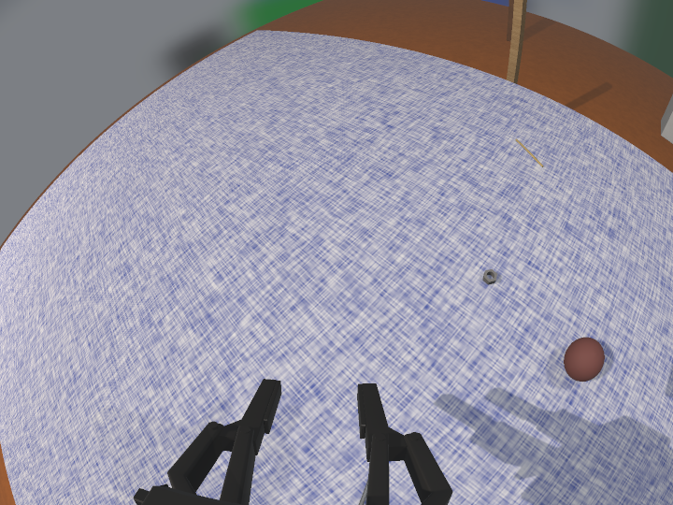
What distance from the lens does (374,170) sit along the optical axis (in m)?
0.389

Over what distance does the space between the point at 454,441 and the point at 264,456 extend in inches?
6.56

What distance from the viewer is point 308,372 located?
27.2 cm

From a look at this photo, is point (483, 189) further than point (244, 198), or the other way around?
point (244, 198)

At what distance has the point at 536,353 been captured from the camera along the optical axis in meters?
0.234

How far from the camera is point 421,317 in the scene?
0.915ft

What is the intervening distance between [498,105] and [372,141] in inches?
9.04

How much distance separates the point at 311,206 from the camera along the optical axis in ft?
1.238

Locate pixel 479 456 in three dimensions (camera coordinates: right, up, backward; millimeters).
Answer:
(118, -170, -201)

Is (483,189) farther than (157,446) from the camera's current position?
Yes

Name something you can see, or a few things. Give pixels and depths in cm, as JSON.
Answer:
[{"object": "ball", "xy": [583, 359], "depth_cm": 18.9}, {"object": "nut", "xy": [492, 274], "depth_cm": 28.2}]

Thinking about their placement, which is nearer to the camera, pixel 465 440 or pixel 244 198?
pixel 465 440

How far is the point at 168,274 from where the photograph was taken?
1.211 ft

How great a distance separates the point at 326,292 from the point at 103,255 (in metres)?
0.401

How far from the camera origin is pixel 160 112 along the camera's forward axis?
67.4 centimetres

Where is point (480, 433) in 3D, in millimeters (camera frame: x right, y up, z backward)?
(121, -152, -212)

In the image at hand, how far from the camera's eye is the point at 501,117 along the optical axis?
0.405 metres

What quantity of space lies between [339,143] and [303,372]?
31.4 cm
